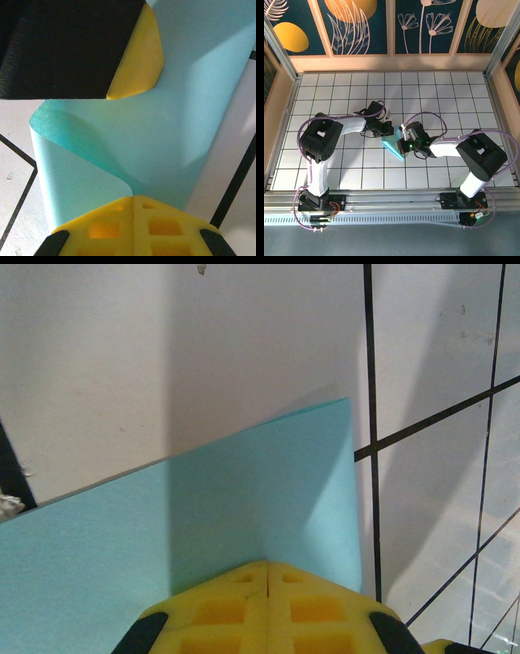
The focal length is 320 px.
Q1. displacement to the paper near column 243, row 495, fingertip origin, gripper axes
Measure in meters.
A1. 0.005 to the left, 0.026 up, 0.003 forward

